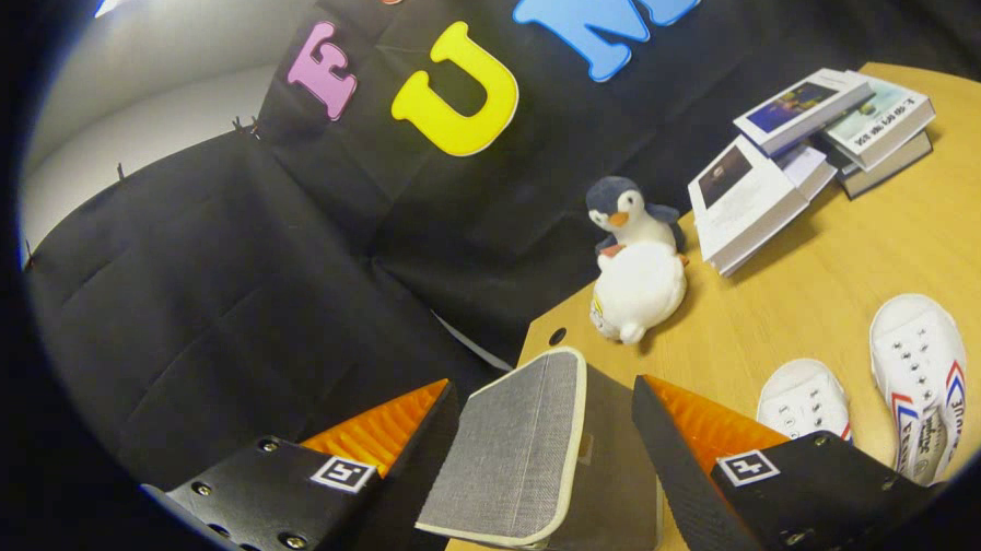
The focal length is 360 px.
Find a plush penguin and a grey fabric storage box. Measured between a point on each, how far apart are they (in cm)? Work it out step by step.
Plush penguin: at (638, 222), depth ≈ 61.2 cm
Grey fabric storage box: at (574, 501), depth ≈ 20.7 cm
Gap in the image plane ≈ 30.5 cm
Depth gap = 61.2 − 20.7 = 40.5 cm
Total distance = √(gap in the image plane² + depth gap²) = √(30.5² + 40.5²) = 50.7 cm
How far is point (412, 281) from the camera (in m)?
1.112
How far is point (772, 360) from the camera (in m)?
0.332
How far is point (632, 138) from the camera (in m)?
0.752
